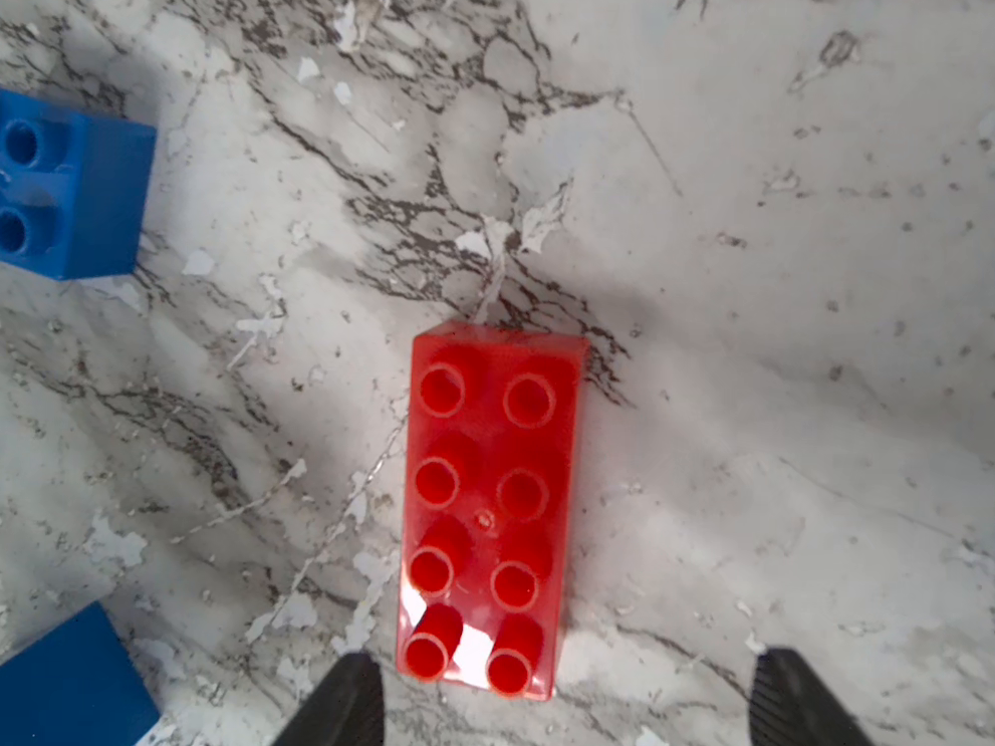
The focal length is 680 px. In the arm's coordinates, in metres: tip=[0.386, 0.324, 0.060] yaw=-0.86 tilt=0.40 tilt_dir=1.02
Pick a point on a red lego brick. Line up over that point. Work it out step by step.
Red lego brick: at (486, 505)
Going straight down, the gripper lands at: (582, 547)
Gap right in the picture ≈ -0.017 m
Gap up in the picture ≈ 0.014 m
Picture right, in the arm's axes = (cos(yaw), sin(yaw)) = (cos(-0.86), sin(-0.86)) = (0.652, -0.758)
Picture up, in the arm's axes = (-sin(yaw), cos(yaw)) = (0.758, 0.652)
Move = gap right * picture right + gap up * picture up = -0.017 * (0.652, -0.758) + 0.014 * (0.758, 0.652) = (0.000, 0.022) m
Goal = tip + move = (0.386, 0.324) + (0.000, 0.022) = (0.386, 0.346) m
Distance to move = sqrt(0.000^2 + 0.022^2) = 0.022 m
Lined up to begin with (within 0.02 m)? 0.022 >= 0.02, so no
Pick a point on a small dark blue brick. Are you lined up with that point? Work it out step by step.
Small dark blue brick: at (36, 178)
Going straight down, the gripper lands at: (582, 547)
Gap right in the picture ≈ -0.107 m
Gap up in the picture ≈ 0.071 m
Picture right, in the arm's axes = (cos(yaw), sin(yaw)) = (cos(-0.86), sin(-0.86)) = (0.652, -0.758)
Picture up, in the arm's axes = (-sin(yaw), cos(yaw)) = (0.758, 0.652)
Move = gap right * picture right + gap up * picture up = -0.107 * (0.652, -0.758) + 0.071 * (0.758, 0.652) = (-0.016, 0.127) m
Goal = tip + move = (0.386, 0.324) + (-0.016, 0.127) = (0.370, 0.451) m
Distance to move = sqrt((-0.016)^2 + 0.127^2) = 0.128 m
Lined up (within 0.02 m)? 0.128 >= 0.02, so no
